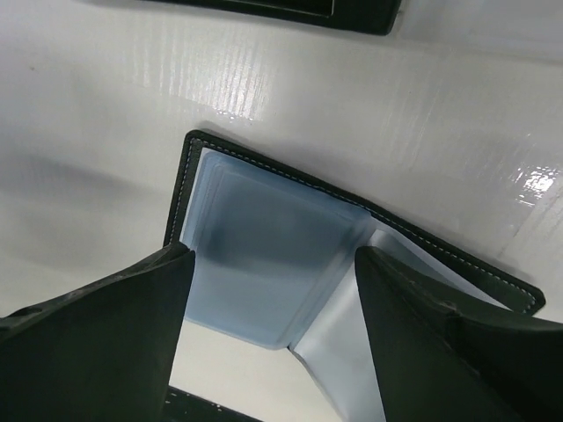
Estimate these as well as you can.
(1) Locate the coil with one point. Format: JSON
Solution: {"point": null}
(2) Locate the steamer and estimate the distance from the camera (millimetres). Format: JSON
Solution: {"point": null, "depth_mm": null}
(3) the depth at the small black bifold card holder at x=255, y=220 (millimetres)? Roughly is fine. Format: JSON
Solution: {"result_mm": 150}
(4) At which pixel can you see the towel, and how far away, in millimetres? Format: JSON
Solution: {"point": null, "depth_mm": null}
